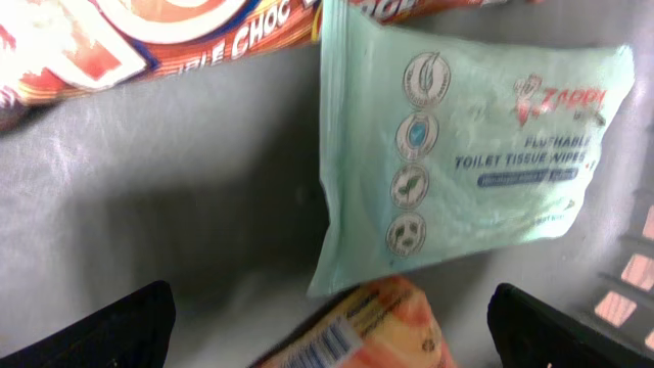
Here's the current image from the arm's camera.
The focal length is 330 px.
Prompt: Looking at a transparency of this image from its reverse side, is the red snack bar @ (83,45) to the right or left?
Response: right

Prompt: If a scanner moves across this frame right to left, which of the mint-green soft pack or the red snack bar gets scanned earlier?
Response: the mint-green soft pack

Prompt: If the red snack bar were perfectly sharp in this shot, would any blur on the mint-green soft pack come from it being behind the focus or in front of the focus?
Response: behind the focus

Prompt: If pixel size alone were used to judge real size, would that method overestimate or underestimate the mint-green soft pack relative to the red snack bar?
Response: underestimate

